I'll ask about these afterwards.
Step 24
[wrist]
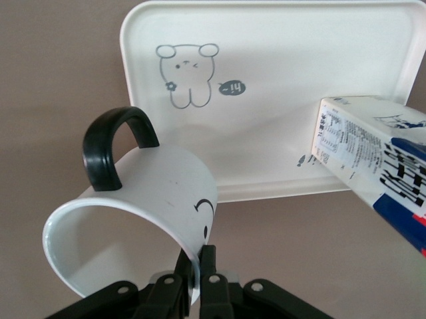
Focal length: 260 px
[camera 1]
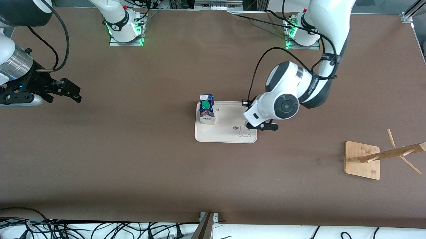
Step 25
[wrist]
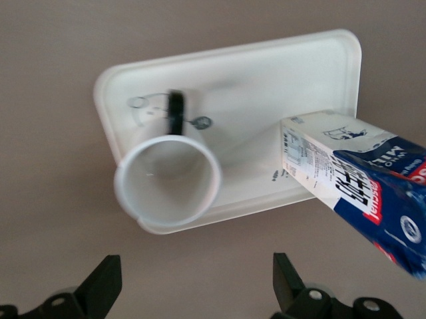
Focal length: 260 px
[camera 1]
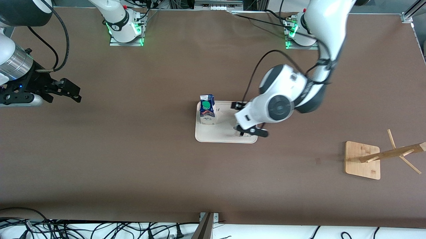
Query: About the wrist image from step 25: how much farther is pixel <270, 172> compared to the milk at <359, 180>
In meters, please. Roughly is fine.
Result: About 0.13 m further away.
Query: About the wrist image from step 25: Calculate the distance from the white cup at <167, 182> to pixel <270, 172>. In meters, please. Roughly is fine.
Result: My estimate is 0.14 m.
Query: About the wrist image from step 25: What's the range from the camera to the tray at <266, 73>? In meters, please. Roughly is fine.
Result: Roughly 0.30 m from the viewpoint.
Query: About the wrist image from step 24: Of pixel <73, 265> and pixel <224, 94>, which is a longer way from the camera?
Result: It would be pixel <224, 94>.
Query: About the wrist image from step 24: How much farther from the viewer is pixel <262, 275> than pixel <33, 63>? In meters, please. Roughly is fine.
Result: Pixel <262, 275> is farther by 0.19 m.
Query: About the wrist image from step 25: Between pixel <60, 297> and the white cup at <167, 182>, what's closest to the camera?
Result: Pixel <60, 297> is nearer the lens.
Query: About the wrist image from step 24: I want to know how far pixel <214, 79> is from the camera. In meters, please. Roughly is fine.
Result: Close to 0.26 m.
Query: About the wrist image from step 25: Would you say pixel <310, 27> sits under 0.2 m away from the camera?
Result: no
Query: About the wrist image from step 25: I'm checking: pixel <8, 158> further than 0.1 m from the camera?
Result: yes
